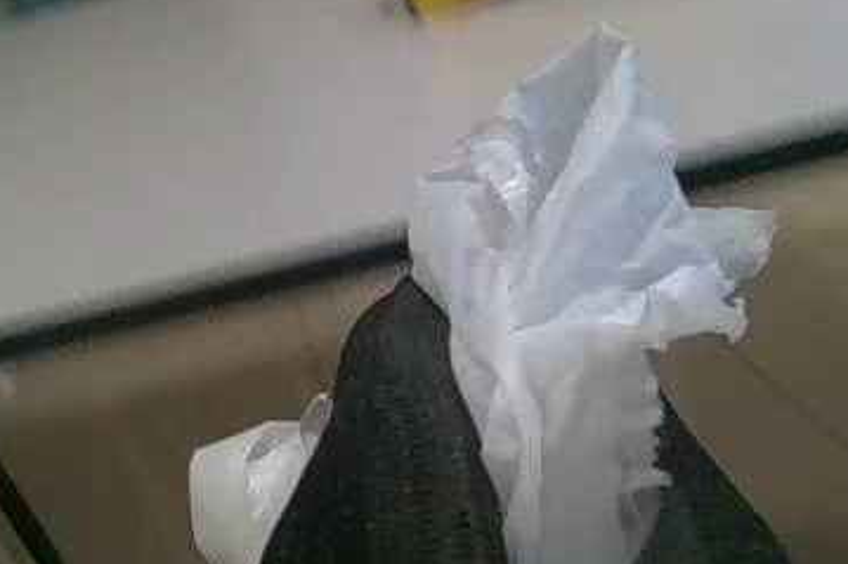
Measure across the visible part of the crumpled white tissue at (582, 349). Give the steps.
Actual span ≈ 2.4 cm
Edge pixels: (456, 384), (743, 305)
Span in the image = sqrt((743 - 456)^2 + (384 - 305)^2) = 298 px
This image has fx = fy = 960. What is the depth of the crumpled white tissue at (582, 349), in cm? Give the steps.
Depth = focal length * actual span / span in the image = 960 * 2.4 / 298 = 7.7 cm
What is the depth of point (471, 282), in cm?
7.8
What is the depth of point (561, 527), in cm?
6.3
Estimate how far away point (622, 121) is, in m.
0.09
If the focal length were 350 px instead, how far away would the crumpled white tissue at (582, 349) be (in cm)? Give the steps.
Depth = focal length * actual span / span in the image = 350 * 2.4 / 298 = 2.8 cm
